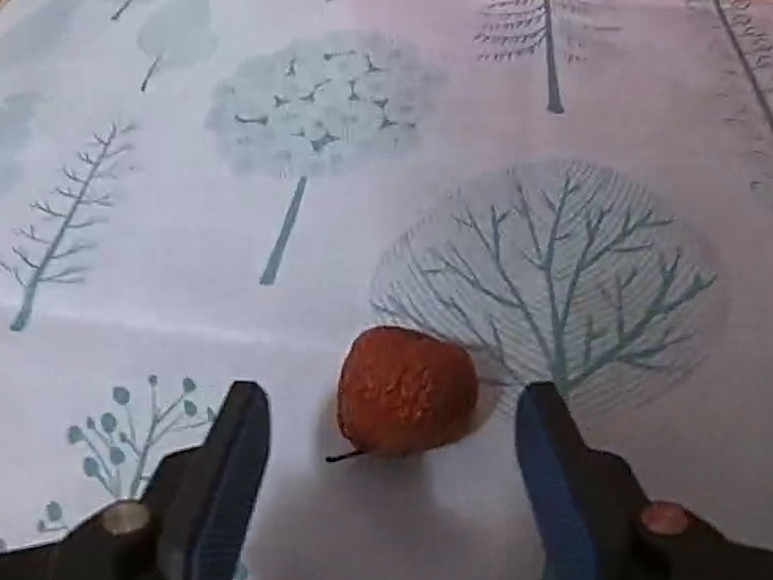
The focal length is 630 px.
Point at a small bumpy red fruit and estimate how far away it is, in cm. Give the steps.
Position in the image: (408, 393)
Opposite edges: (336, 382), (478, 406)
Size in pixels = sqrt((478 - 336)^2 + (406 - 382)^2) = 144 px
Actual size: about 3.1 cm
Depth = focal length * actual size / size in pixels = 630 * 3.1 / 144 = 13.6 cm
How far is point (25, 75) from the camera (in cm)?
27.2
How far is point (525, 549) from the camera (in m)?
0.125
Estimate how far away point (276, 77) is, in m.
0.242
